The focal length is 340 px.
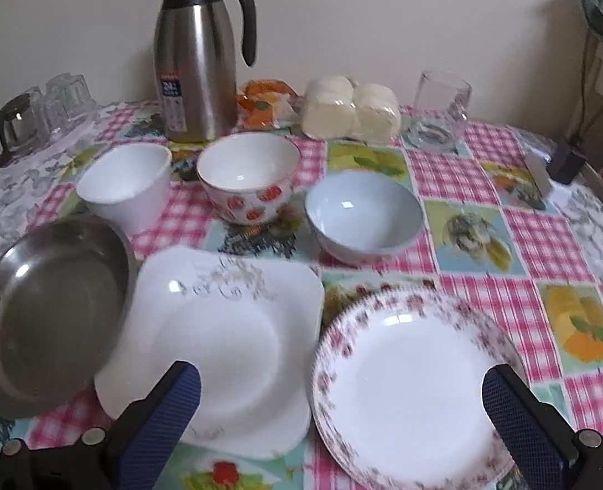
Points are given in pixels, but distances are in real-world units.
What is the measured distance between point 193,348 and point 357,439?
0.149 m

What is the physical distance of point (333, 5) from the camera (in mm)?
512

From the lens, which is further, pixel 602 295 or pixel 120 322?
pixel 602 295

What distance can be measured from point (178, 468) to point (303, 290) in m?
0.176

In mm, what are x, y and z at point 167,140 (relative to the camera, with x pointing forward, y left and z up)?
(506, 220, 170)

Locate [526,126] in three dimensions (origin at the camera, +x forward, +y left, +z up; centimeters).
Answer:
(63.4, -51.4, 28.8)

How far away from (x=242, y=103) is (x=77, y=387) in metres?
0.479

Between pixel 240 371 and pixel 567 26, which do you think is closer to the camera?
pixel 240 371

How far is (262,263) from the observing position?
30.3cm

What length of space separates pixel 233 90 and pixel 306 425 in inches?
18.80

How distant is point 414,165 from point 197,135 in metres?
0.328

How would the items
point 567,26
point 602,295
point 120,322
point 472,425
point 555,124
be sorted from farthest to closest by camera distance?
point 555,124 → point 567,26 → point 602,295 → point 120,322 → point 472,425

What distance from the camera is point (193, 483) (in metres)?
0.190

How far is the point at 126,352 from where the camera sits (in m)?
0.244

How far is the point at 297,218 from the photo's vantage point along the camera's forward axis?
1.254 feet

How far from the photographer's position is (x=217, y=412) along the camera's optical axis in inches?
9.00

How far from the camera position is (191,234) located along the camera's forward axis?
1.190 feet

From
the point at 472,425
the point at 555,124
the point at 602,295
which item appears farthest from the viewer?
the point at 555,124

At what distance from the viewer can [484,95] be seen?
602mm

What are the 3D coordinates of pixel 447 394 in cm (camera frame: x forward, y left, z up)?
(23.8, -11.7, -12.1)

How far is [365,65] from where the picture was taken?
1.941 ft

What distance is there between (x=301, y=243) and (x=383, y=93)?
288 millimetres

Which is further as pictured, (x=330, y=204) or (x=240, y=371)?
(x=330, y=204)
